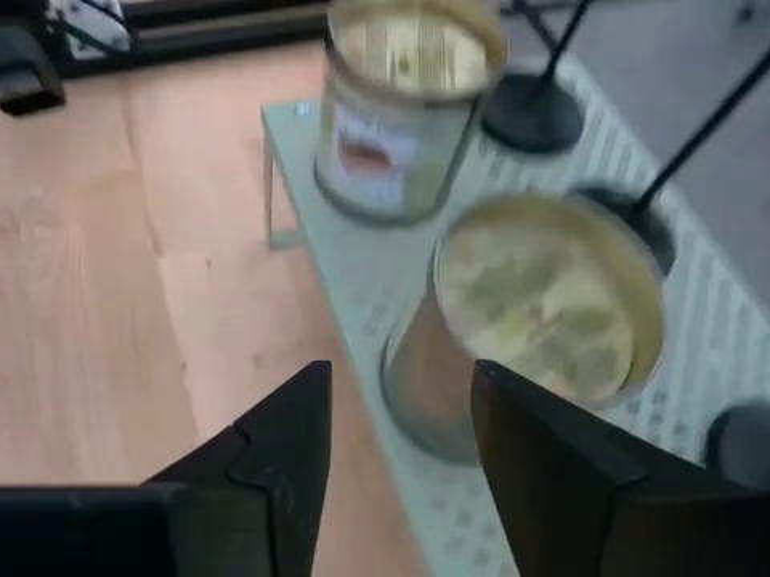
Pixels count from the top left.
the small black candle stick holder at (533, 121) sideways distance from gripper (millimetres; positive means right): 96
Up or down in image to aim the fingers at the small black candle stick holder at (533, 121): up
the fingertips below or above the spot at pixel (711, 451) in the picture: above
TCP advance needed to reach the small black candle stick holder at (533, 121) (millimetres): 219
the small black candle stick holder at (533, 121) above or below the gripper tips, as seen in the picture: above
